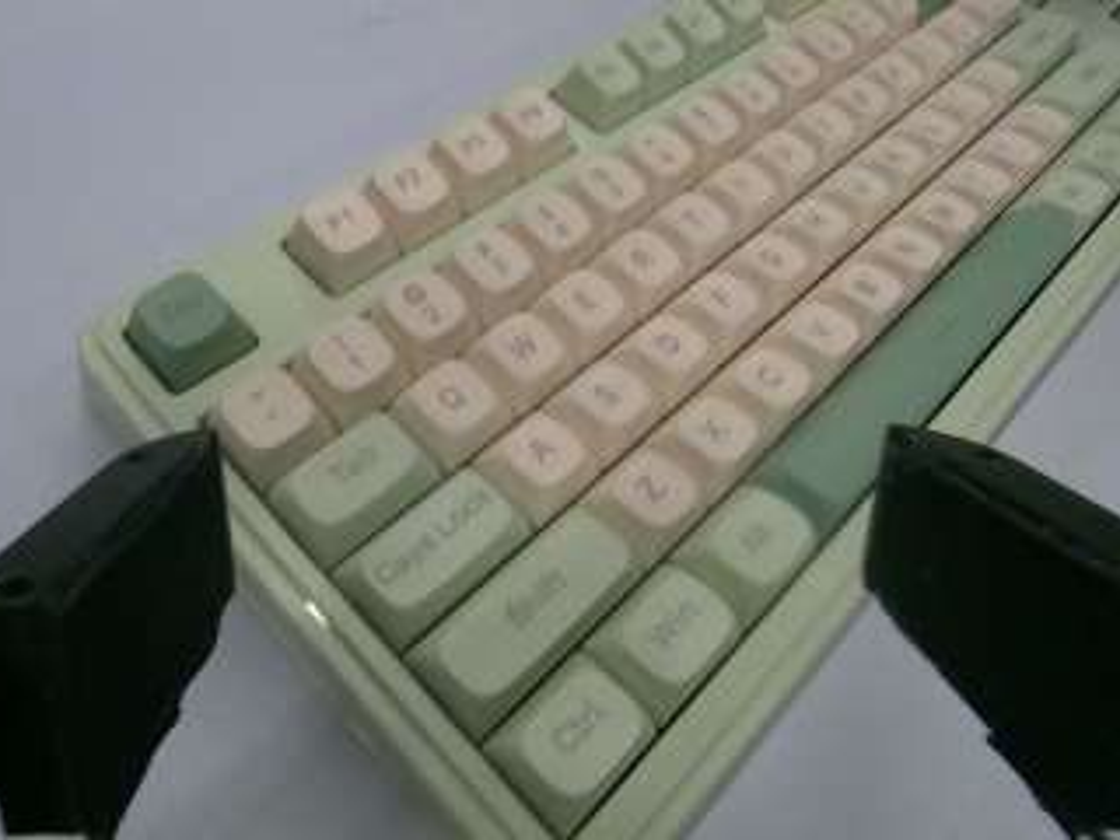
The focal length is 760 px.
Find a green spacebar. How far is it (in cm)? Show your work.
Position in the image: (817, 467)
Edges: (890, 332), (953, 388)
Apparent size = sqrt((953 - 890)^2 + (388 - 332)^2) = 84 px
Actual size ≈ 1.7 cm
Distance from the camera = focal length * actual size / apparent size = 760 * 1.7 / 84 = 15.4 cm
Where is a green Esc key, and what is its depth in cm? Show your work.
Position in the image: (187, 334)
Edges: (151, 287), (216, 369)
Apparent size = sqrt((216 - 151)^2 + (369 - 287)^2) = 105 px
Actual size ≈ 2.0 cm
Distance from the camera = focal length * actual size / apparent size = 760 * 2.0 / 105 = 14.5 cm
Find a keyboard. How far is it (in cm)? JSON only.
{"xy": [547, 362], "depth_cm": 15.1}
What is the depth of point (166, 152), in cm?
22.6
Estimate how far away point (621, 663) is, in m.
0.12
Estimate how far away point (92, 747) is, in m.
0.07
